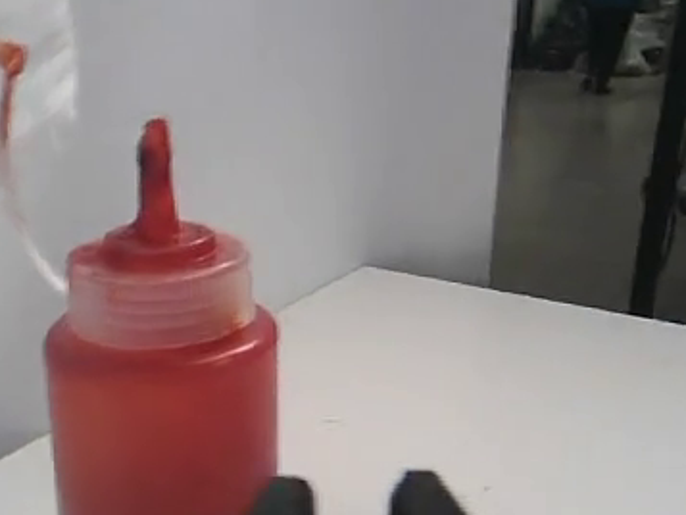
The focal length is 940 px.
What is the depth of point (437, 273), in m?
0.826
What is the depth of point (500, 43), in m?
0.761
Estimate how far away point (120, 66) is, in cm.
50.0
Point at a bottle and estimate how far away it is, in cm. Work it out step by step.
Location: (158, 465)
Edge pixels: (50, 405), (278, 386)
Span in the image = sqrt((278 - 50)**2 + (405 - 386)**2) = 229 px
Actual span ~ 6.8 cm
Depth = focal length * actual span / span in the image = 940 * 6.8 / 229 = 27.9 cm
